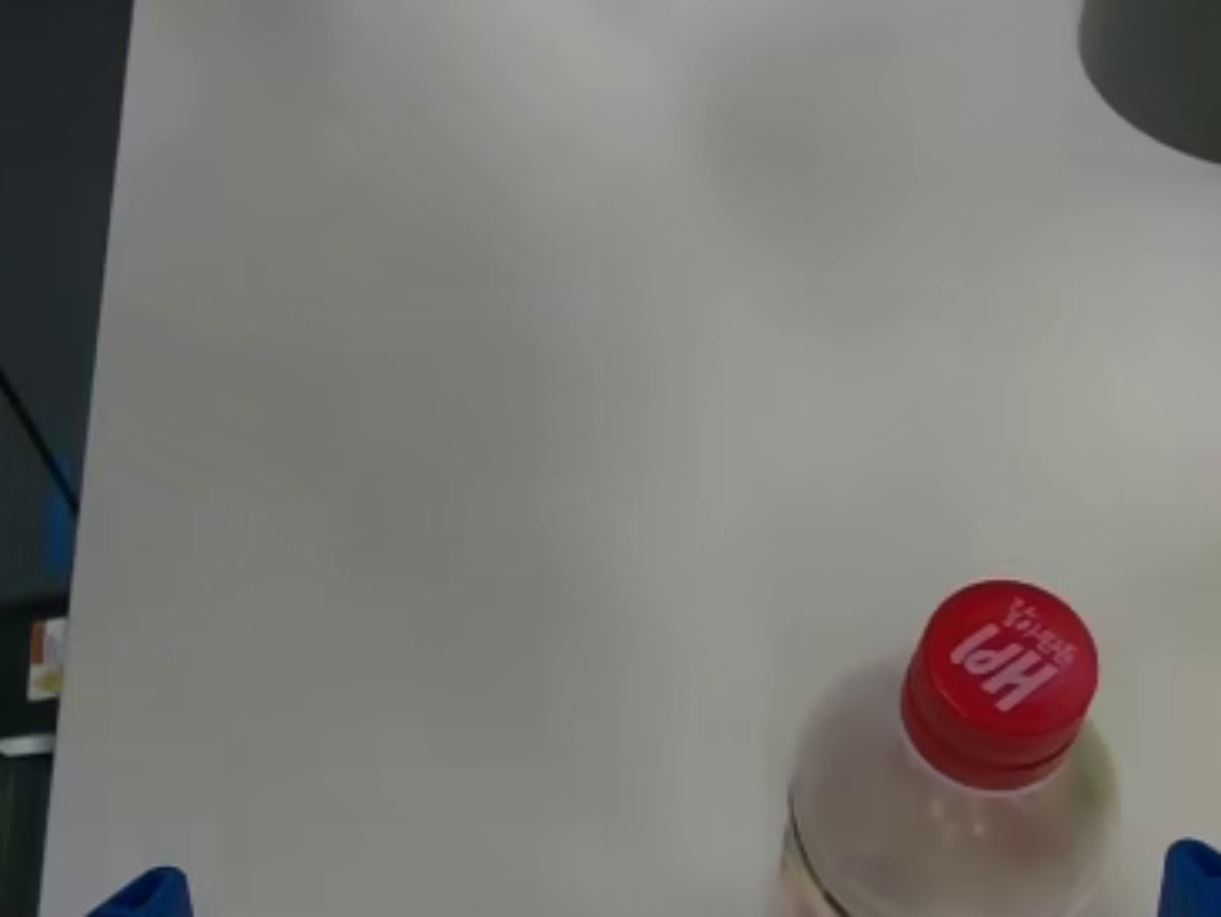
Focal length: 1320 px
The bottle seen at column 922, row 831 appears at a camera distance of 24cm.
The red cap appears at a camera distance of 22cm.
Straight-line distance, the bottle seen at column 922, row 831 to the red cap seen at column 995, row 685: 4cm.
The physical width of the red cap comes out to 3cm.
